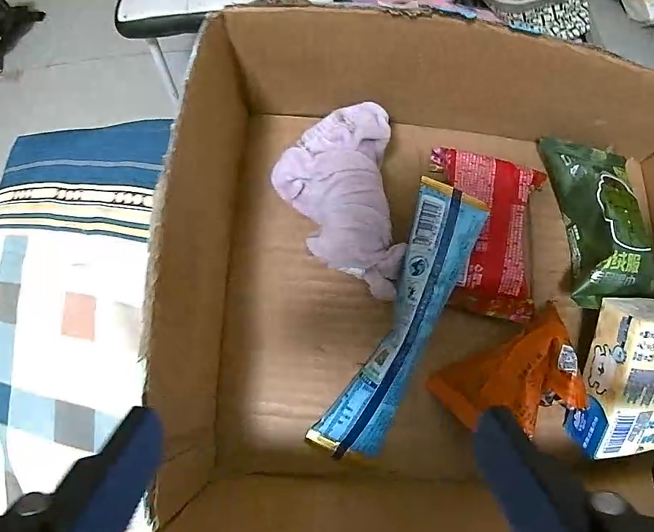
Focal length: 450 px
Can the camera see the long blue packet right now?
yes
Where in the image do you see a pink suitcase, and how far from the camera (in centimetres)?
I can't find the pink suitcase in this picture.
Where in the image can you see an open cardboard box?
column 204, row 301
